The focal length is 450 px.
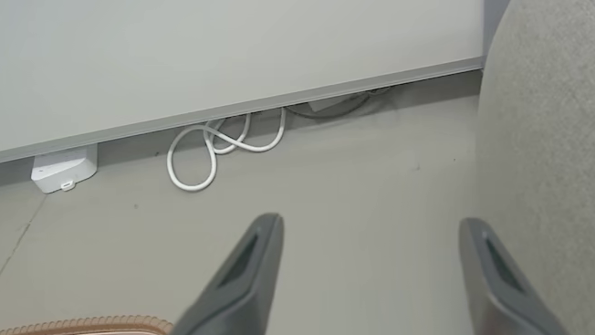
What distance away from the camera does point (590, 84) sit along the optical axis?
183mm

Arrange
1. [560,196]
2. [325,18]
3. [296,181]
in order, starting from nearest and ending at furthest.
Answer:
[560,196] → [325,18] → [296,181]

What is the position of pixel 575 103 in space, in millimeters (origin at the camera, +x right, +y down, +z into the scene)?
(127, -31, 189)

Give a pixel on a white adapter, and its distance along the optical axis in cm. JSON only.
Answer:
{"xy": [64, 165], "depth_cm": 78.6}

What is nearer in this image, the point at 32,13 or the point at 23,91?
the point at 32,13

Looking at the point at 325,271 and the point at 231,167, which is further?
the point at 231,167

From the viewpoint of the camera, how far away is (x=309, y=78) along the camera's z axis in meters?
0.661

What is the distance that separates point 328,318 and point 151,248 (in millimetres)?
282

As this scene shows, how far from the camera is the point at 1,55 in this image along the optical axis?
0.653 m

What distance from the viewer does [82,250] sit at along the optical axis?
2.217 feet

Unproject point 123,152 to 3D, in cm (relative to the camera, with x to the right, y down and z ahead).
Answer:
(-29.3, -2.3, 82.5)

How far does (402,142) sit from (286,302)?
11.66 inches

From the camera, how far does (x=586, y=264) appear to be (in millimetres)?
168

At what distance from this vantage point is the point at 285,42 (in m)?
0.625

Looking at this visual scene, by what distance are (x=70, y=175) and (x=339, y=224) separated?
0.473 metres

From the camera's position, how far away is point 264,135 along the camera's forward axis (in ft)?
2.472

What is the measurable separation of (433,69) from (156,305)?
492mm

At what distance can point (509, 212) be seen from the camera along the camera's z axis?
0.268 meters

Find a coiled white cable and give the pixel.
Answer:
[213, 147]
